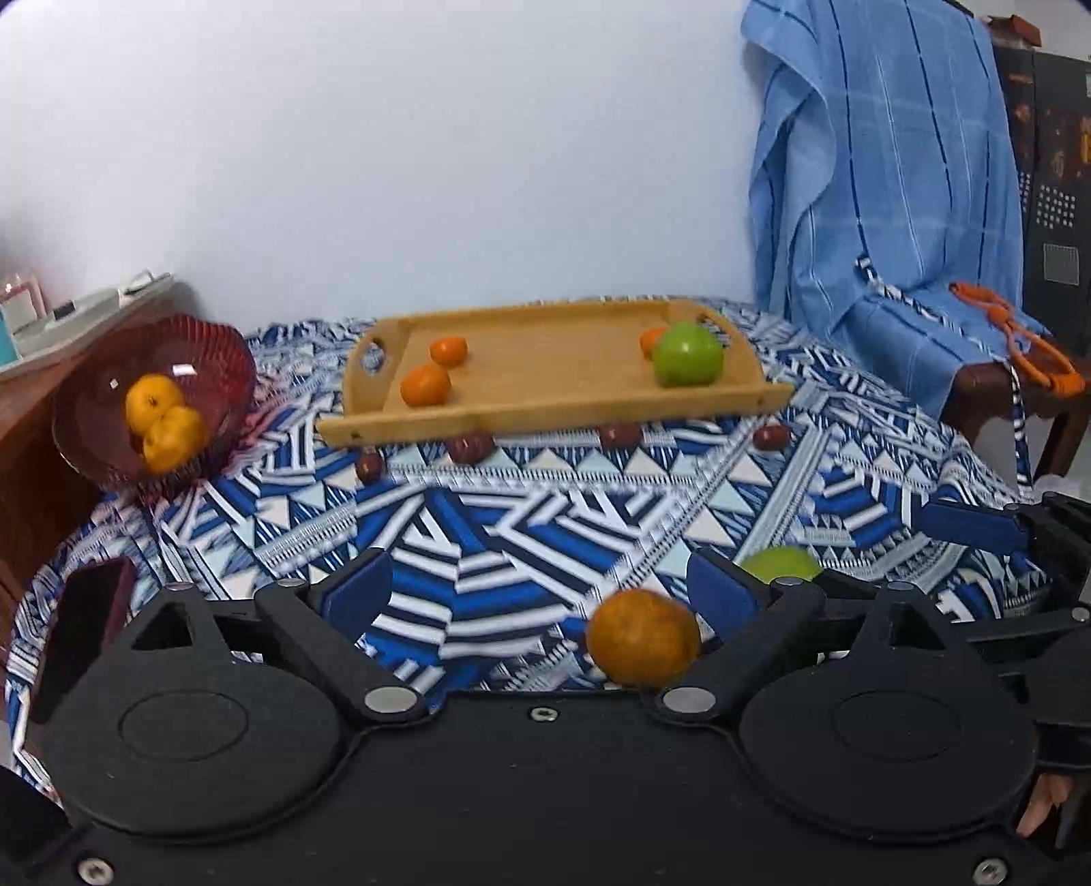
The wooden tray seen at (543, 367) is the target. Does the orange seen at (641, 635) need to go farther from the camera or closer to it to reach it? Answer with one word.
Farther
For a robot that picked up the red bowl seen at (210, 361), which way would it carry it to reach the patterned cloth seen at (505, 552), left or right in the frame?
Right
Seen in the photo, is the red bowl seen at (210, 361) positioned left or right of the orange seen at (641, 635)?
Left
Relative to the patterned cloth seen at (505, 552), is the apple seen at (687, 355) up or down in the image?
Up
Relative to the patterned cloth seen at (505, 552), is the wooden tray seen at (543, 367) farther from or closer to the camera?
Farther
